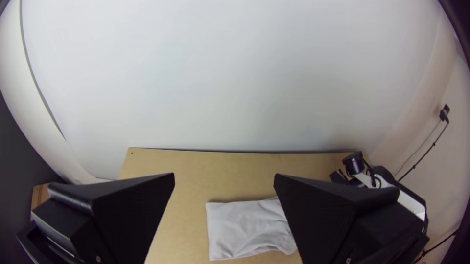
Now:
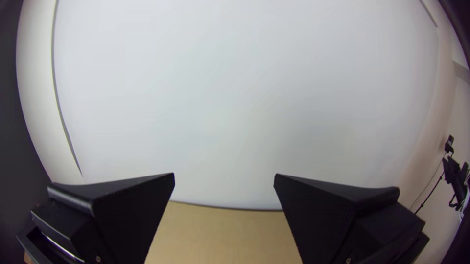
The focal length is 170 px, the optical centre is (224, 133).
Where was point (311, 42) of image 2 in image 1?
out of view
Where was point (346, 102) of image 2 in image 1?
[330, 33]
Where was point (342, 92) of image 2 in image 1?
[325, 21]
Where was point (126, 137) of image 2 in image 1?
[95, 88]
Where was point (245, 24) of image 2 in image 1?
out of view
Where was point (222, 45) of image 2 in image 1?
out of view
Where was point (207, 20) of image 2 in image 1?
out of view
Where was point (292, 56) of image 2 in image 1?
out of view
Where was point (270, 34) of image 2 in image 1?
out of view
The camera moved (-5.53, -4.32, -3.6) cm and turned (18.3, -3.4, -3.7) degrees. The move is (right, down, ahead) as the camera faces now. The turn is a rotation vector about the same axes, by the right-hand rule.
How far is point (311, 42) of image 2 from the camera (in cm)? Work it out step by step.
Same point in image 1: out of view, so can't triangulate
Depth by eye: about 35.6 cm
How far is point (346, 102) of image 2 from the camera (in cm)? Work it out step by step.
Same point in image 1: (330, 33)
Lens distortion: too large to triangulate
Depth by eye: about 43.1 cm
